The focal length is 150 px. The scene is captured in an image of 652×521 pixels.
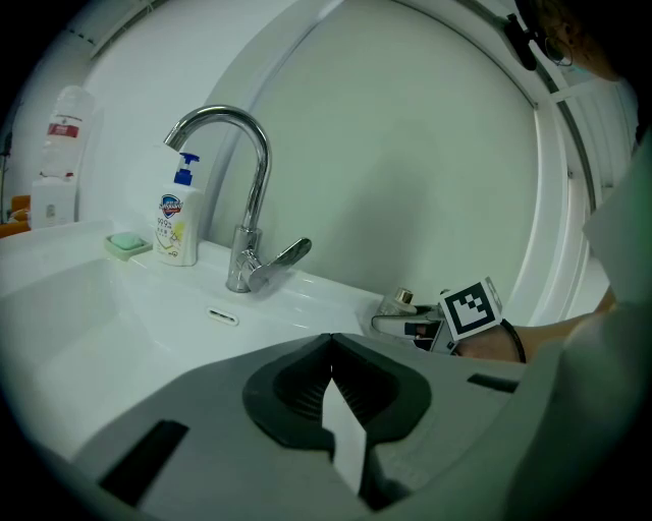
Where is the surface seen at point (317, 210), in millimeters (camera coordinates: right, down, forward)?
(-26, -139, 415)

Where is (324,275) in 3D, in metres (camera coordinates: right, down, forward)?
(-0.007, 0.046, 0.455)

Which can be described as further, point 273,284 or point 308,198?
point 308,198

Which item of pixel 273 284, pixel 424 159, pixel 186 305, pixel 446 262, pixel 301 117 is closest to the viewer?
pixel 186 305

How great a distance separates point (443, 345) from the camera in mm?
171

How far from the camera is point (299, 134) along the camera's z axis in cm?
36.5

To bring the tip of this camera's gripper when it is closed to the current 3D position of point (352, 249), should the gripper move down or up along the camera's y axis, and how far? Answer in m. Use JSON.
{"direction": "up", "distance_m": 0.083}

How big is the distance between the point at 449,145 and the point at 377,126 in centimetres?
28.3

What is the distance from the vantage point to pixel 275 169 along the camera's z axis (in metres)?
0.38

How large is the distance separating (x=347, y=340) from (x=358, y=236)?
0.37 metres

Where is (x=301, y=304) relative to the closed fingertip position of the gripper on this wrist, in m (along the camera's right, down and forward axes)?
(-0.055, 0.030, 0.166)

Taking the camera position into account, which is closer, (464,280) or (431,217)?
(431,217)

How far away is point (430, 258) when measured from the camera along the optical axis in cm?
46.4

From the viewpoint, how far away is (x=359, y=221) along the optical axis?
16.79 inches

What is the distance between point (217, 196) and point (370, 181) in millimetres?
455

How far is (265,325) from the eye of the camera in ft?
0.71

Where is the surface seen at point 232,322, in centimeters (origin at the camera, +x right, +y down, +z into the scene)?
(-14.3, 9.5, 20.4)

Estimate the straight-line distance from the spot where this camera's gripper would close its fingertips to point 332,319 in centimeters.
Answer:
16.9

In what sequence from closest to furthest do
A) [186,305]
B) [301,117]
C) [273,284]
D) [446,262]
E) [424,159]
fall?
[186,305]
[273,284]
[301,117]
[424,159]
[446,262]

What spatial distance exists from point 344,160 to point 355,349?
1.493 ft

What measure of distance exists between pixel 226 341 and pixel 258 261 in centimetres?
14.2

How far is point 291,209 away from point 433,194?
0.45 meters

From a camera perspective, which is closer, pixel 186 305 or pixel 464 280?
pixel 186 305

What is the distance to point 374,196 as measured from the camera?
414mm

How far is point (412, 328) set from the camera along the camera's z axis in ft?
0.66

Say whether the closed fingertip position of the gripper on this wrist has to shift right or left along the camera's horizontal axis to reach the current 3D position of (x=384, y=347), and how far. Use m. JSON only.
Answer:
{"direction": "right", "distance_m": 0.027}

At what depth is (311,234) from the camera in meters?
0.43
